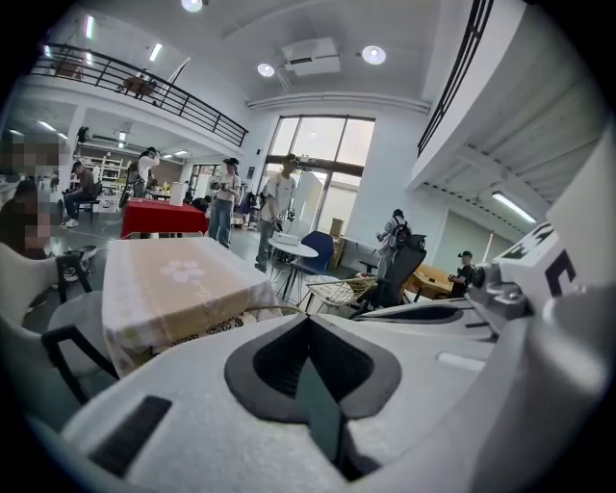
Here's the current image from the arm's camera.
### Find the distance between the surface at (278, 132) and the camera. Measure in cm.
454.1

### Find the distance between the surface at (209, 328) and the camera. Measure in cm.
41.7

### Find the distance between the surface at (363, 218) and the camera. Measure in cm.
345.1

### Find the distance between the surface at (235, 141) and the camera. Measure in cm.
420.9

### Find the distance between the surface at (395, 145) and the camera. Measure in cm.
301.6

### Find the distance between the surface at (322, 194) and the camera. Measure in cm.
413.6

